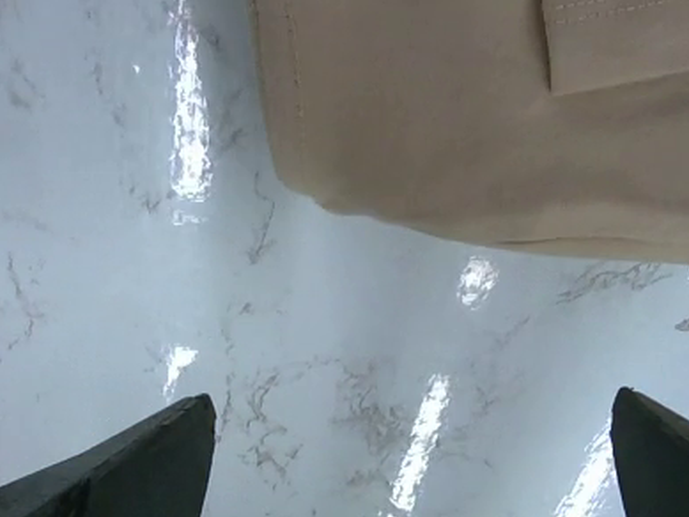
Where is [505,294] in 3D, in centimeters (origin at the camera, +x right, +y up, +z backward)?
(5.1, -1.1, -21.5)

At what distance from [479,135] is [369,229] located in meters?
0.04

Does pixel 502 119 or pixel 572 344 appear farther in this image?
pixel 572 344

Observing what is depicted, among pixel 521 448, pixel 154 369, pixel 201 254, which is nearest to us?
pixel 201 254

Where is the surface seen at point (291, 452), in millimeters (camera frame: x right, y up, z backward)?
(-19, -70, -249)

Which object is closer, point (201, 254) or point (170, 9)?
point (170, 9)

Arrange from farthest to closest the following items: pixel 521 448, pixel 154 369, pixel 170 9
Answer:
pixel 521 448 → pixel 154 369 → pixel 170 9

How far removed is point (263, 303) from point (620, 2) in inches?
5.08

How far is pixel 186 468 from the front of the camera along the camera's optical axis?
13.2 centimetres

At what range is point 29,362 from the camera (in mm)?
226

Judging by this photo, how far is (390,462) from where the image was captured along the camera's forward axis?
0.25 metres

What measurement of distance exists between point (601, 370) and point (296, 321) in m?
0.11

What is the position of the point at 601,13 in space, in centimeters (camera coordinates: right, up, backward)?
(6.4, 6.1, -17.3)

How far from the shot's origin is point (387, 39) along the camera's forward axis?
0.18 meters

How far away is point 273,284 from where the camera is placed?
0.21 metres

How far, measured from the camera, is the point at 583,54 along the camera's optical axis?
7.02 inches

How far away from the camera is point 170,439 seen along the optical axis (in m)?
0.12

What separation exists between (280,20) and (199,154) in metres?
0.04

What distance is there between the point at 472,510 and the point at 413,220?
141 millimetres

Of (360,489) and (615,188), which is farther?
(360,489)

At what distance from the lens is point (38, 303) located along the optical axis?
21.5 cm

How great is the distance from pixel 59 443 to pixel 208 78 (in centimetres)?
14.1

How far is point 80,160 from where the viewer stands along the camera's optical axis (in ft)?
0.63
